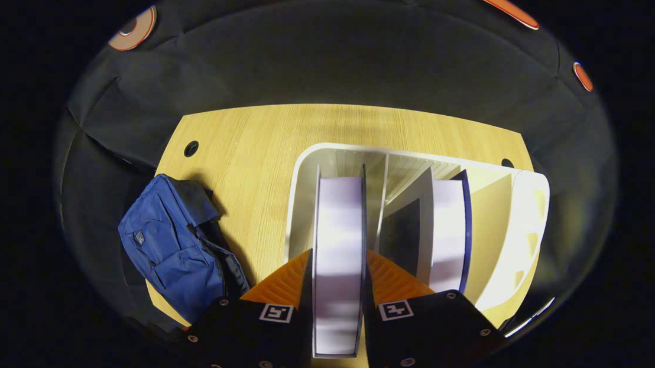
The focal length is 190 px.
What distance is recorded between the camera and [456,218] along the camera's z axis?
0.328 feet

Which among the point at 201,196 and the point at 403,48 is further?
the point at 201,196

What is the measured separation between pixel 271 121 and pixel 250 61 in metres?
0.187

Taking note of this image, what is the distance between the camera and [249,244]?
1.113ft

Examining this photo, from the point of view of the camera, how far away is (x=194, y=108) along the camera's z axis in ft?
1.382

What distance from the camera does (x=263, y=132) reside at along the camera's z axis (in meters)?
0.415

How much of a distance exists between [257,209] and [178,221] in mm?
167

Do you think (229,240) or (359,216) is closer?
(359,216)

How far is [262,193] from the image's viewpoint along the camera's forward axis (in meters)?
0.370

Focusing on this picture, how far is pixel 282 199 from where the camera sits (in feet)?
1.191

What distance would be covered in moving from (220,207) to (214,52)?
1.180 ft

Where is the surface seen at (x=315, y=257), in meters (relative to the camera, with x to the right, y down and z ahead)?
(-0.008, 0.054, 0.115)

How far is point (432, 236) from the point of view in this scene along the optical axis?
10.0cm

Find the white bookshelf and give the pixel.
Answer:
(306,196)

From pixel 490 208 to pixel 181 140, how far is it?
735mm

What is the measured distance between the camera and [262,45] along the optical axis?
0.212 metres

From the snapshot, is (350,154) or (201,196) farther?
(201,196)

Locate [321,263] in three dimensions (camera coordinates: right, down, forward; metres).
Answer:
(-0.004, 0.058, 0.113)
